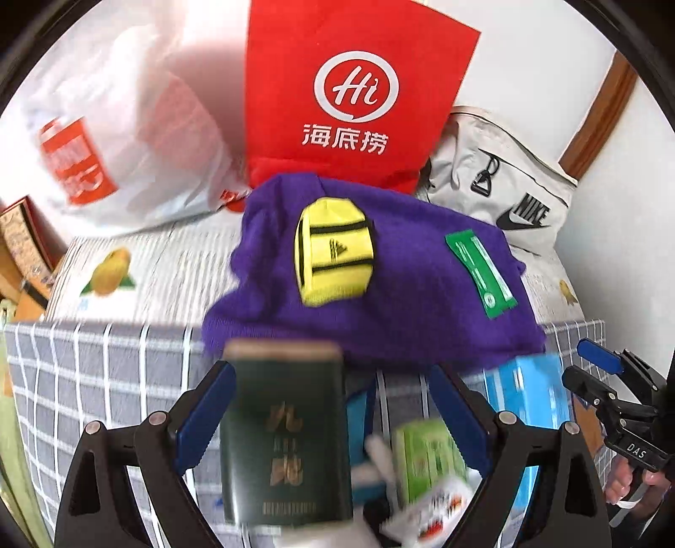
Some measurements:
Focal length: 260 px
Which would more easily pass through a narrow gap, the purple towel at pixel (420, 311) or the yellow pouch?
=> the yellow pouch
Would the yellow pouch overhang the gripper less than the purple towel at pixel (420, 311) does?
=> yes
